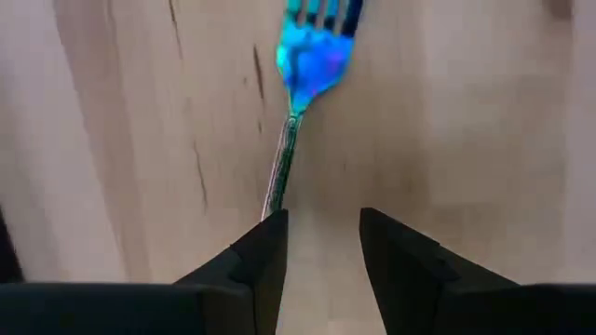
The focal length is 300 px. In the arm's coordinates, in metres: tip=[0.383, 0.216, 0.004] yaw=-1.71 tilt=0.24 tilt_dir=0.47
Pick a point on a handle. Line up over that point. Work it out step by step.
Handle: at (280, 177)
Going straight down, the gripper lands at: (328, 220)
Offset right in the picture ≈ -0.017 m
Offset up in the picture ≈ 0.017 m
Picture right, in the arm's axes = (cos(yaw), sin(yaw)) = (cos(-1.71), sin(-1.71)) = (-0.139, -0.990)
Picture up, in the arm's axes = (-sin(yaw), cos(yaw)) = (0.990, -0.139)
Move = offset right × picture right + offset up × picture up = -0.017 × (-0.139, -0.990) + 0.017 × (0.990, -0.139) = (0.019, 0.014) m
Target = tip + move = (0.383, 0.216) + (0.019, 0.014) = (0.402, 0.230) m
Distance to move = √(0.019² + 0.014²) = 0.024 m
Lined up already (within 0.02 m)? 0.024 ≥ 0.02, so no
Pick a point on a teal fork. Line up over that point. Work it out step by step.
Teal fork: at (312, 56)
Going straight down, the gripper lands at: (328, 220)
Offset right in the picture ≈ -0.005 m
Offset up in the picture ≈ 0.058 m
Picture right, in the arm's axes = (cos(yaw), sin(yaw)) = (cos(-1.71), sin(-1.71)) = (-0.139, -0.990)
Picture up, in the arm's axes = (-sin(yaw), cos(yaw)) = (0.990, -0.139)
Move = offset right × picture right + offset up × picture up = -0.005 × (-0.139, -0.990) + 0.058 × (0.990, -0.139) = (0.058, -0.003) m
Target = tip + move = (0.383, 0.216) + (0.058, -0.003) = (0.441, 0.213) m
Distance to move = √(0.058² + (-0.003)²) = 0.058 m
Lined up already (within 0.02 m)? 0.058 ≥ 0.02, so no
